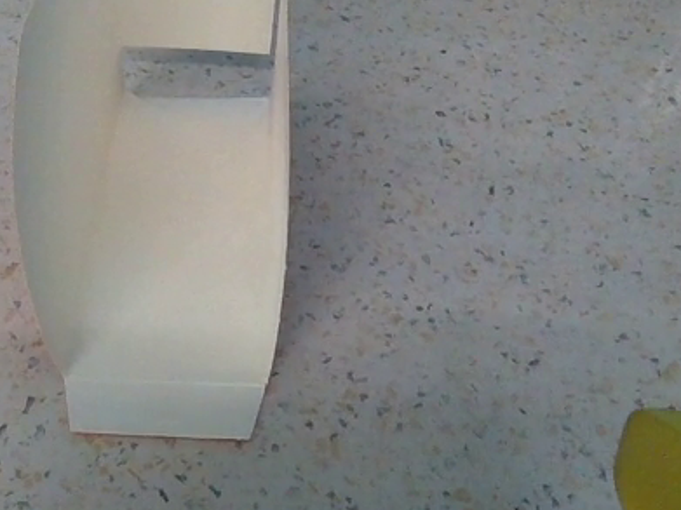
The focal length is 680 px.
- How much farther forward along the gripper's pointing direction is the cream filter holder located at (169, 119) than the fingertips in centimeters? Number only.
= 15.8
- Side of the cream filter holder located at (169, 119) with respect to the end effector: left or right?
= left
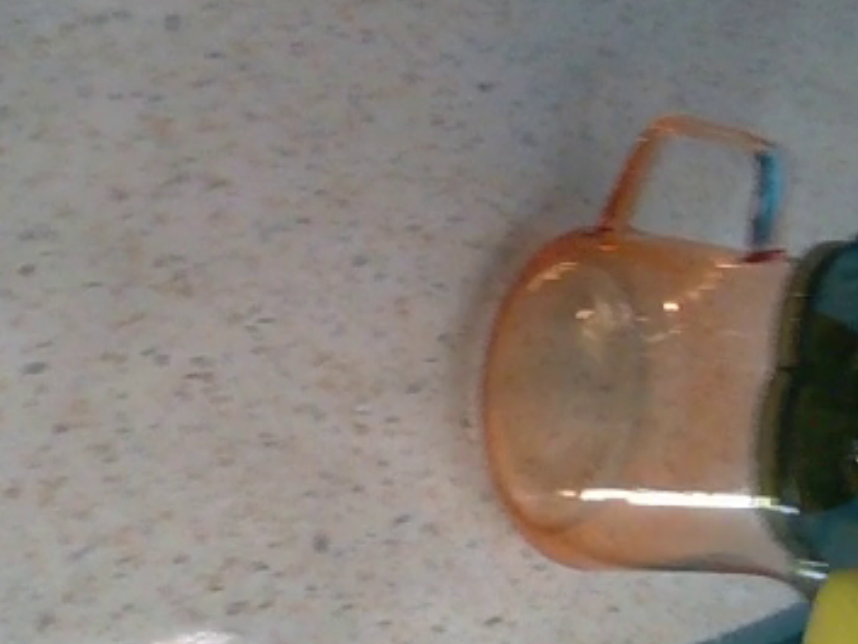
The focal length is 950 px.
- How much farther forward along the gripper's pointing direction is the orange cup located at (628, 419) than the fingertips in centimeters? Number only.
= 14.0
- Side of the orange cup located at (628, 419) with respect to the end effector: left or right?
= right
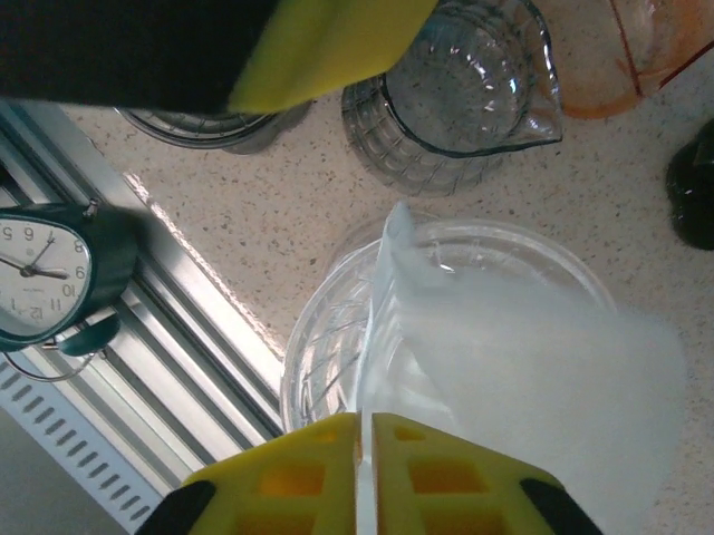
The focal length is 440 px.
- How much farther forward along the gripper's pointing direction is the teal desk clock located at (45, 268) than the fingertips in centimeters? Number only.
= 15.4
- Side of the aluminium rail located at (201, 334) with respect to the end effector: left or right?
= left
